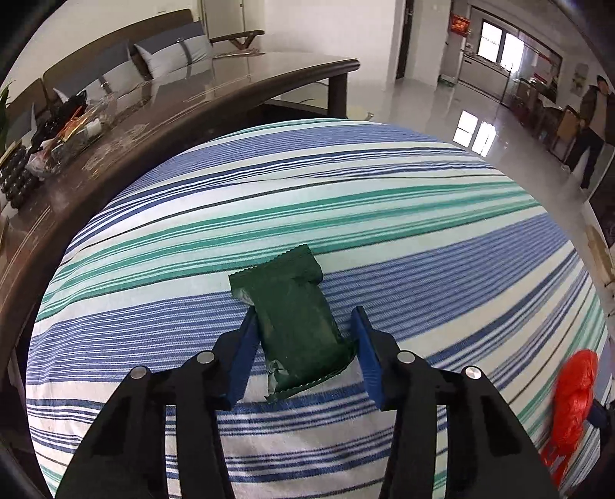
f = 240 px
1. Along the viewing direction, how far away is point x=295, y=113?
65.6 cm.
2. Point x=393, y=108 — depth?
149.6 cm.
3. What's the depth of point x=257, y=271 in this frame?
12.7 cm.
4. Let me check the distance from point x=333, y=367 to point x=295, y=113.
75.9 cm.
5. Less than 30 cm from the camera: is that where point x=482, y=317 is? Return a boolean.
True
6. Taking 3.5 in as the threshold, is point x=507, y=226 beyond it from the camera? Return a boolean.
True
